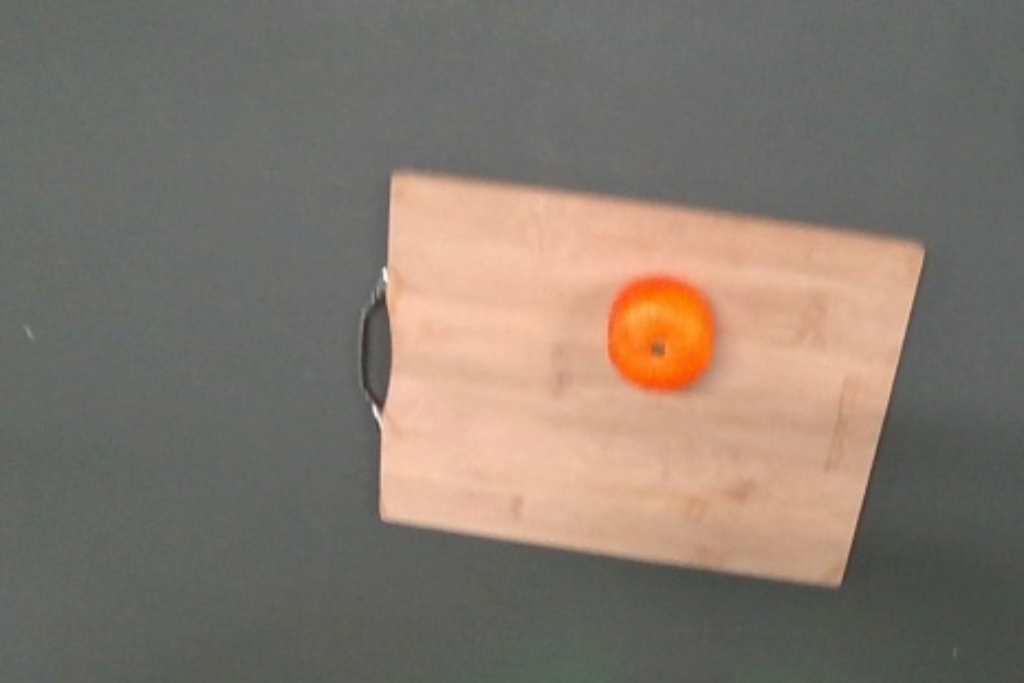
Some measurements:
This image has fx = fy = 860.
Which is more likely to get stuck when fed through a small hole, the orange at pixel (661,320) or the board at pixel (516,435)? the board
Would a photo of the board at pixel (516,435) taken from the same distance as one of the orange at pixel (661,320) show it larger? yes
